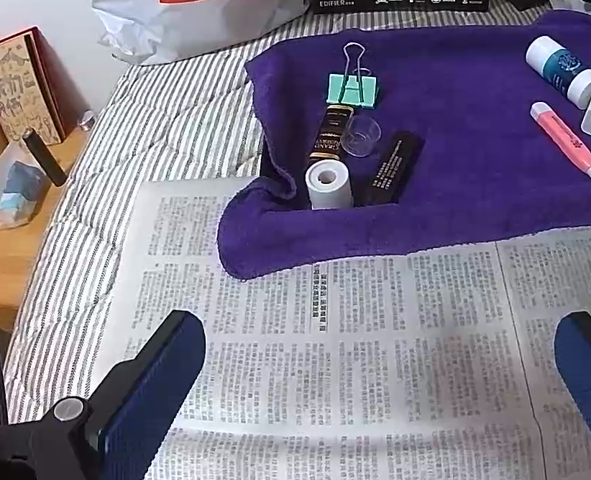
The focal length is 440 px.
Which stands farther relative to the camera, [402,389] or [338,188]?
[338,188]

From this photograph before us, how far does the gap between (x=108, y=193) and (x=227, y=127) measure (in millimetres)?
123

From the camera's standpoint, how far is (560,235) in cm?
26.5

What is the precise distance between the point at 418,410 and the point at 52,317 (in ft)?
0.89

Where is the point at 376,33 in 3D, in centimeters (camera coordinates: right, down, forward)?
(7.0, -19.1, 37.2)

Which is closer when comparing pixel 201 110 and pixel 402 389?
pixel 402 389

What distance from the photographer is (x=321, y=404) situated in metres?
0.24

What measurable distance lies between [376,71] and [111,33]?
309 mm

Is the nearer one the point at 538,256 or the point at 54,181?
the point at 538,256

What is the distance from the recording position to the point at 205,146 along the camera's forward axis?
376mm

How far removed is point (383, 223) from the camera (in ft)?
0.87

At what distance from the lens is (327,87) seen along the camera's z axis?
14.93 inches

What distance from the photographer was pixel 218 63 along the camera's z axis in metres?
0.45

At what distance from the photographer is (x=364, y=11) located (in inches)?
18.08

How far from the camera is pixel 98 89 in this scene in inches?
27.83

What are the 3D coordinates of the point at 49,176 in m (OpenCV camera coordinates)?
(-0.405, -0.089, 0.634)

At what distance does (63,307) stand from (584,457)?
36.1cm

